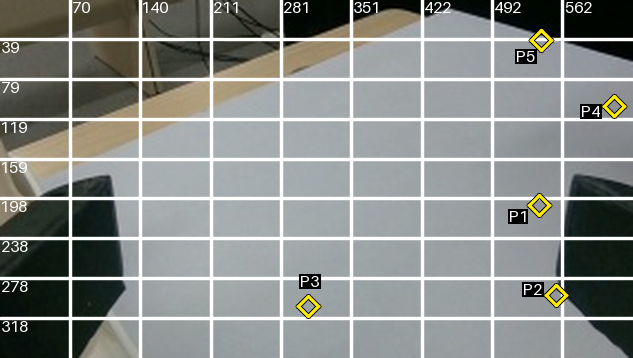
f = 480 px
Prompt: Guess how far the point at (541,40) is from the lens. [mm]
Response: 621 mm

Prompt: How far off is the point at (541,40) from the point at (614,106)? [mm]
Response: 177 mm

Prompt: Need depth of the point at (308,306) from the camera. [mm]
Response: 288 mm

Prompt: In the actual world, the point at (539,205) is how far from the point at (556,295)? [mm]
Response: 89 mm

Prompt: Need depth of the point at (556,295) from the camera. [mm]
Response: 298 mm

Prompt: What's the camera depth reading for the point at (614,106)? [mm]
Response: 480 mm

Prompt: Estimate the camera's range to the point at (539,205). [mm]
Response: 368 mm

